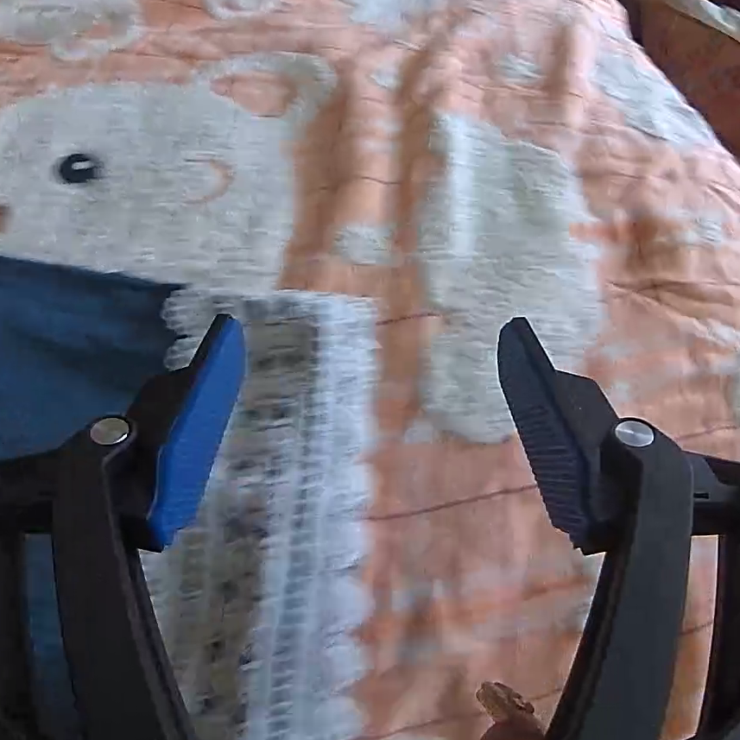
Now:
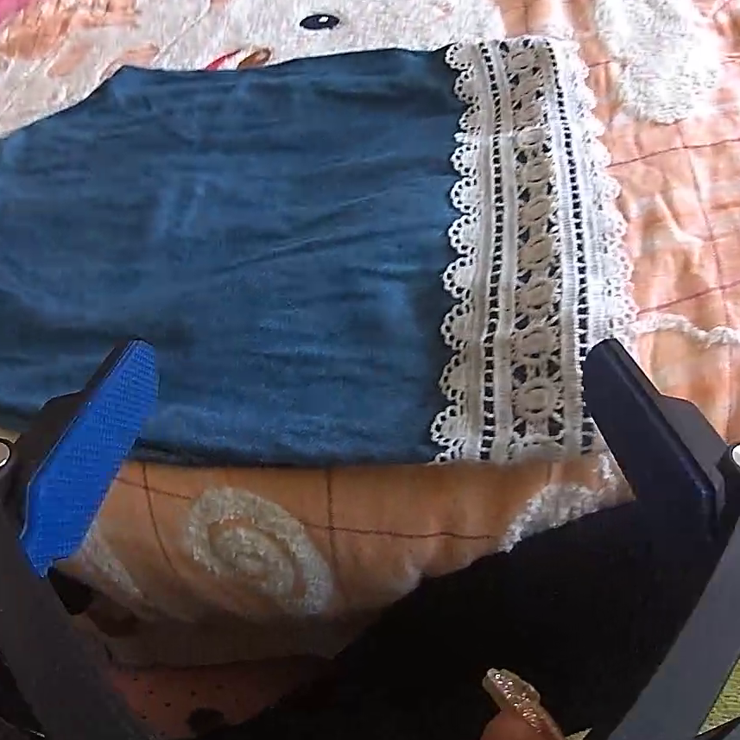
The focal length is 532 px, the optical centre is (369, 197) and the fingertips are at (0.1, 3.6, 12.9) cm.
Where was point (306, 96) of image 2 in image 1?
out of view
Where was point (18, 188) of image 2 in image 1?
out of view
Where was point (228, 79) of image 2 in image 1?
out of view
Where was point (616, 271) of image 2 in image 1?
[333, 727]
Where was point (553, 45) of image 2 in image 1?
[324, 319]
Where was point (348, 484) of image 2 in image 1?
out of view
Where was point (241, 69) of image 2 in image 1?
out of view
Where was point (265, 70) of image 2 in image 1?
out of view
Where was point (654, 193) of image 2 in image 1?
[435, 578]
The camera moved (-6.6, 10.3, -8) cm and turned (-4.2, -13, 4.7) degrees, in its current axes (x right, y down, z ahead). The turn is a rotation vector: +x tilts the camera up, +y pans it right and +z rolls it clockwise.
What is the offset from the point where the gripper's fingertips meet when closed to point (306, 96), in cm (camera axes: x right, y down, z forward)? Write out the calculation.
Match in image 1: out of view, so can't triangulate
Depth ≈ 27.7 cm
Right of the camera = (x − centre x) × depth / focal length = (306 − 369) × 27.7 / 532 = -3.3 cm
Down from the camera = (y − centre y) × depth / focal length = (96 − 197) × 27.7 / 532 = -5.3 cm
Offset = (right, down, depth) − fingertips = (-3.3, -5.3, 27.7) − (0.1, 3.6, 12.9) = (-3.4, -8.9, 14.8) cm
Between the fingers? no
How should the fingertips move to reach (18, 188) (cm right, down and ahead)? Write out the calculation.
Match in image 1: out of view, so can't triangulate
Depth ≈ 27.9 cm
Right of the camera ≈ -21.9 cm
Down from the camera ≈ -0.5 cm
Offset = (right, down, depth) − fingertips = (-21.9, -0.5, 27.9) − (0.1, 3.6, 12.9) = (-22.0, -4.1, 15.0) cm
Between the fingers? no
